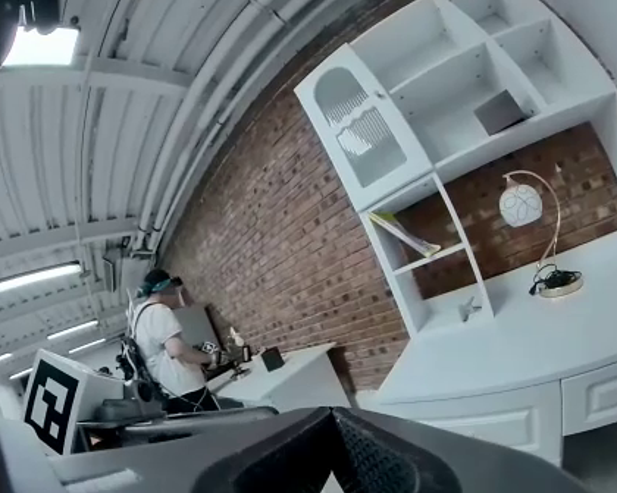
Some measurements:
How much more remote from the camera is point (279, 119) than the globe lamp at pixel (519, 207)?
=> The gap is 96.0 centimetres.
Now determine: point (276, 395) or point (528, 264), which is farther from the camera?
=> Point (276, 395) is the farther one.
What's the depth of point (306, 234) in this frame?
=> Looks like 138.4 centimetres.
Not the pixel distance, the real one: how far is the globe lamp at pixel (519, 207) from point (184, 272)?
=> Looks like 306.9 centimetres.
